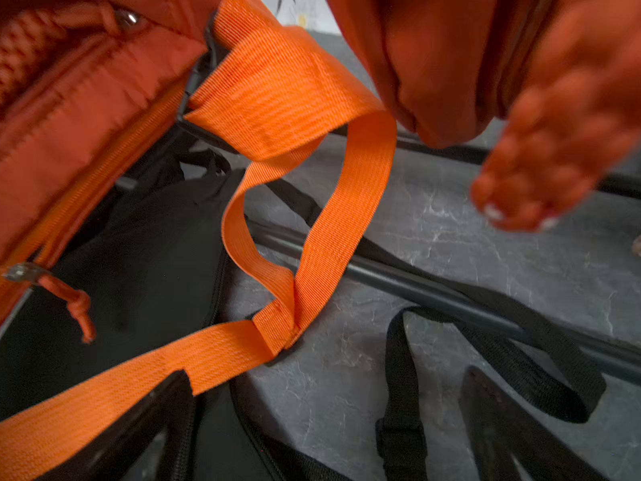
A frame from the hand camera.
Query: The spot at (225, 398) is how far from the camera?
Result: 186 millimetres
Query: I'd like the distance from the camera to the spot at (28, 97).
Result: 143 millimetres
Query: Find the distance between the spot at (442, 200) and the camera.
Result: 281 millimetres
Query: What depth would a depth sensor at the camera report for the spot at (209, 425)?
Result: 179 millimetres
Query: Measure the straight-line distance from the spot at (28, 97) to the spot at (555, 350).
Result: 331 millimetres
